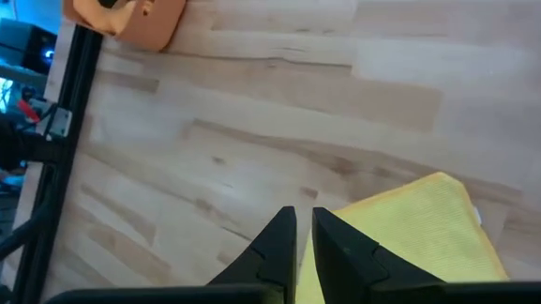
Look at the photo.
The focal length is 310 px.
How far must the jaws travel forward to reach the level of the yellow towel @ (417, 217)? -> The gripper's remaining advance to be level with the yellow towel @ (417, 217) is 159 mm.
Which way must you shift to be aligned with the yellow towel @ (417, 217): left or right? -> To center on the yellow towel @ (417, 217), the arm must translate right.
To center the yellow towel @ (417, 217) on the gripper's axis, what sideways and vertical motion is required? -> To center the yellow towel @ (417, 217) on the tool axis, the gripper moves 119 mm right and 91 mm down.
